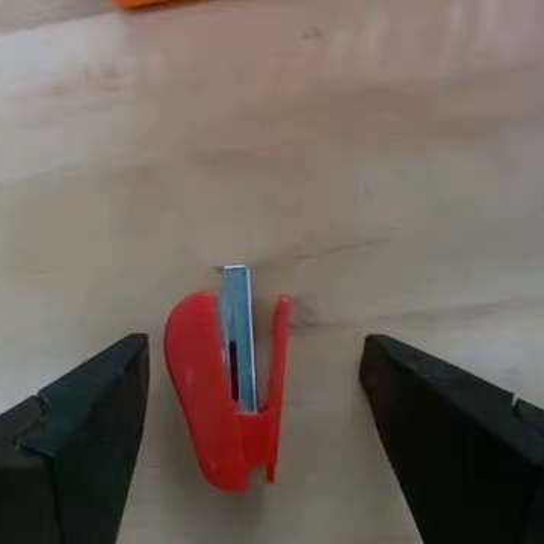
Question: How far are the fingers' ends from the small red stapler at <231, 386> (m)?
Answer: 0.012 m

